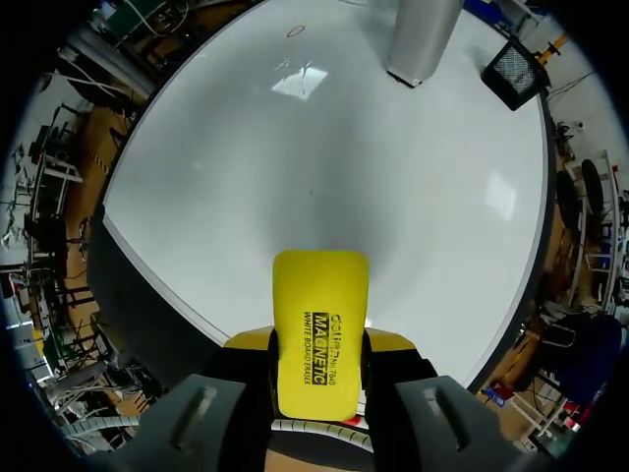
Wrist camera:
In this picture, how far from the camera is the eraser at (319, 329)? Answer in meters.
=> 0.089 m.
Which sits in front relative to the camera, the surface at (454, 262) or the surface at (306, 359)?
=> The surface at (306, 359).
The surface at (360, 262) further away than the surface at (478, 166)? Write 1 for yes and 0 for no.
=> 0
I want to know how far the surface at (180, 197) is from the camera. Answer in meters.
=> 0.181 m.
how far away is the eraser at (319, 329) from the surface at (478, 166)
Answer in meters.
=> 0.222 m.
How distant is the surface at (172, 144) from the surface at (444, 354)? Answer in meters.
=> 0.390 m.
Compute the depth of the surface at (444, 354) in camera coordinates. Answer in meters.
=> 0.166 m.
